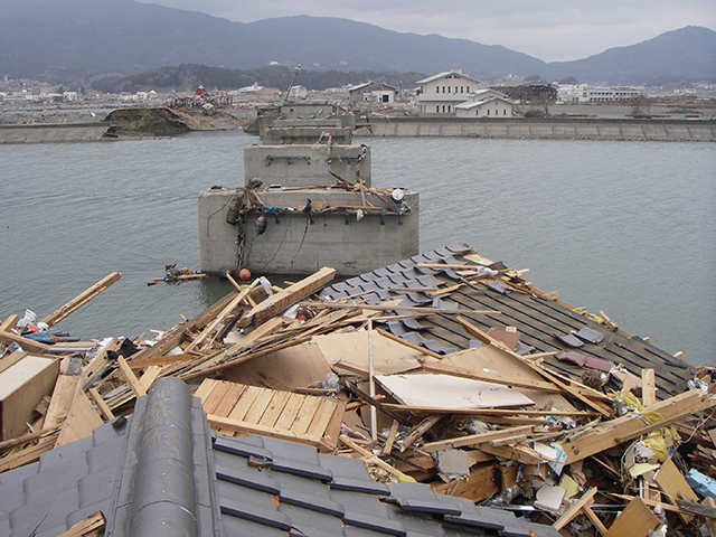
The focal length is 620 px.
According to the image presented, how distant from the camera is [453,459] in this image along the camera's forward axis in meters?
6.92

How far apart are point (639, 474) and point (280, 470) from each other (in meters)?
5.20

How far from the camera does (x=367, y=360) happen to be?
948 centimetres

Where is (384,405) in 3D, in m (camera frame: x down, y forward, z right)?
(1.68, 7.66, 0.32)

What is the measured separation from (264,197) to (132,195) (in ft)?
69.3

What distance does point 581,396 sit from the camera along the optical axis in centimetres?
844

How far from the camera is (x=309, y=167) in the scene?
32.9m

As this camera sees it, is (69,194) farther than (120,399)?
Yes

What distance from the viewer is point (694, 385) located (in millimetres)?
10500

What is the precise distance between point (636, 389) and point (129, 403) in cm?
732

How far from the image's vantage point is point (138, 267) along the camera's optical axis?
2894cm

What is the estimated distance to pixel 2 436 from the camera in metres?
7.28

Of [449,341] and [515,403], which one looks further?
[449,341]

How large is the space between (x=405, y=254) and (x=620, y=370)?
1713 cm

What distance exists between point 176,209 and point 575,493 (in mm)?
35998

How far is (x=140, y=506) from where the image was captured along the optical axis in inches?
113

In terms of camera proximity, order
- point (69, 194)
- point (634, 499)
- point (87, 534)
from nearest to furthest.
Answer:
point (87, 534)
point (634, 499)
point (69, 194)

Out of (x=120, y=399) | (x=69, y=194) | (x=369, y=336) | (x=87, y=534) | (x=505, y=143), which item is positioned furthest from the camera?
(x=505, y=143)

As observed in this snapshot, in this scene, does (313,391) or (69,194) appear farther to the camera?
(69,194)

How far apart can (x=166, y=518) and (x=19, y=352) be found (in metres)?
7.24

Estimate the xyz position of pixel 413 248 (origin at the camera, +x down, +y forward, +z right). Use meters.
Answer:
(-0.85, 27.11, 2.41)

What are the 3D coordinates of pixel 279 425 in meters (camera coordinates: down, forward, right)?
(1.78, 7.07, -0.89)

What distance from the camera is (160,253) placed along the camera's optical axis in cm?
3109
